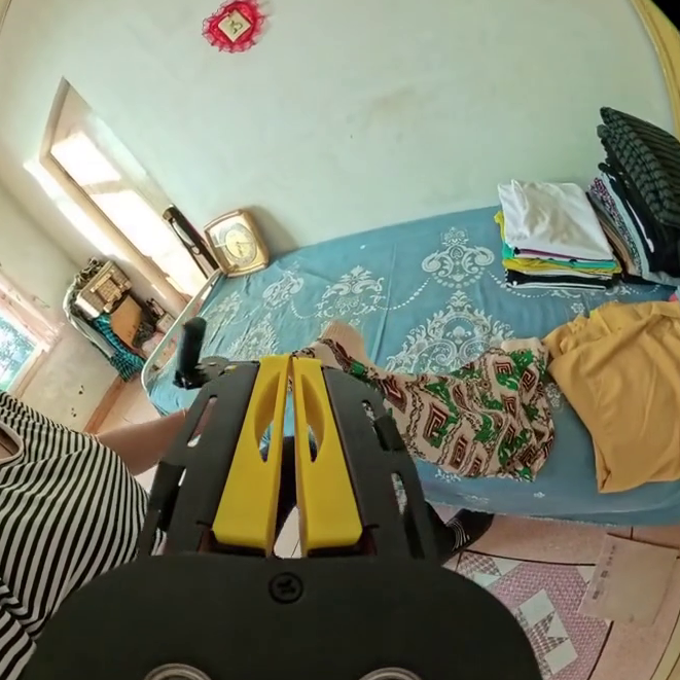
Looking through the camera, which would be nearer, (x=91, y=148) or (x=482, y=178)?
(x=482, y=178)

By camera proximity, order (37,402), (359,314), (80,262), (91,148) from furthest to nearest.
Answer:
(80,262) → (37,402) → (91,148) → (359,314)

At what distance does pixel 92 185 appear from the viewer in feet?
5.64

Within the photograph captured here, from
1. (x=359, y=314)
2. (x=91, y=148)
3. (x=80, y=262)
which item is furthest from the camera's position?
(x=80, y=262)

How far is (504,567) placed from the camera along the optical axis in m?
0.77

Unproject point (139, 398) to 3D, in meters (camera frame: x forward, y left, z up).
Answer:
(2.654, 2.241, -0.633)

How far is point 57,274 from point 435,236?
401.3 centimetres

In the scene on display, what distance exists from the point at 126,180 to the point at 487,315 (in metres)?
2.48

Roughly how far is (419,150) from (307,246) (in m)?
0.83

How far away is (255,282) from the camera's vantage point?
5.494ft

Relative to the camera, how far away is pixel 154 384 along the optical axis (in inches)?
54.98

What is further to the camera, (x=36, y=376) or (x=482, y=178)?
(x=36, y=376)

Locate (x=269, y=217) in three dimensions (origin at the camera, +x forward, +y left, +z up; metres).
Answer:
(1.592, 0.397, 0.733)

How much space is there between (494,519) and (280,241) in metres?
1.81

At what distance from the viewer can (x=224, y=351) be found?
1.32 m

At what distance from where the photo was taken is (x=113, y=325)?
2465 mm

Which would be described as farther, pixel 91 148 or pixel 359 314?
pixel 91 148

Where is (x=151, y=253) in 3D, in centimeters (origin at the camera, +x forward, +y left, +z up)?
(231.4, 176.9, 88.2)

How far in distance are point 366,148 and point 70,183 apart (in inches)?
105.21

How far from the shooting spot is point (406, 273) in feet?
3.67

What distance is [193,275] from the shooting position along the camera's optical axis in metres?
2.39

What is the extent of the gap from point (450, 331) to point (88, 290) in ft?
10.22

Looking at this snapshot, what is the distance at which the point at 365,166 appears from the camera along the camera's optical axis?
123.5 cm
